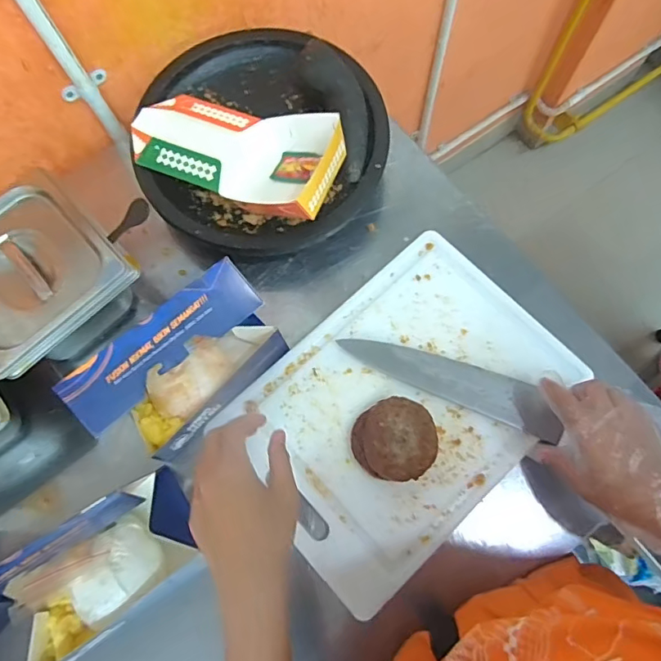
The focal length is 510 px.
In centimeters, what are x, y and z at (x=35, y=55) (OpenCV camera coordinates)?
(-33.4, -31.2, 58.0)

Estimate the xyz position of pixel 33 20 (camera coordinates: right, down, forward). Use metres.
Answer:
(-0.311, -0.325, 0.537)

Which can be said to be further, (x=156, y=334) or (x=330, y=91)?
(x=330, y=91)

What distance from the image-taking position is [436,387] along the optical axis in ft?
1.781

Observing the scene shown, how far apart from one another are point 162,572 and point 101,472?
0.211 m

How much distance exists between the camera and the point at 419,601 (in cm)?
52.9

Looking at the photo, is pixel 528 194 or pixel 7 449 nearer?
pixel 7 449

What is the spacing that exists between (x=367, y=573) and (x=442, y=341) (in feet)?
0.814

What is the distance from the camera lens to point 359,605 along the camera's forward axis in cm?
48.6

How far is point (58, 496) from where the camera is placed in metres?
0.652

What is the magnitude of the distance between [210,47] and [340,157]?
0.243 meters

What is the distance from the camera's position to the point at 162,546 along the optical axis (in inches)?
19.60

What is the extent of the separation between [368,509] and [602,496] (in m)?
0.210

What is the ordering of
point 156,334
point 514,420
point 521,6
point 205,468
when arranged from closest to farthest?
point 205,468, point 156,334, point 514,420, point 521,6

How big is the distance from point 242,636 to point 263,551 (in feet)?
0.174

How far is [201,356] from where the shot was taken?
524mm

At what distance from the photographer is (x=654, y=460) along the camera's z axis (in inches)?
16.66

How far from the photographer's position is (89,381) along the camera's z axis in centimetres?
41.7

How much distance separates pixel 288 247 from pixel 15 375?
0.971 feet

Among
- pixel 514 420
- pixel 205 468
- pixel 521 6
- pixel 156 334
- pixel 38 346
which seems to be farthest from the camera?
pixel 521 6

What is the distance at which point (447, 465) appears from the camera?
52.3cm

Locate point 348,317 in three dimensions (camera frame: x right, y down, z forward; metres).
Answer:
(0.020, -0.014, 0.576)

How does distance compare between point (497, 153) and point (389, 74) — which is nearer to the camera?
point (389, 74)
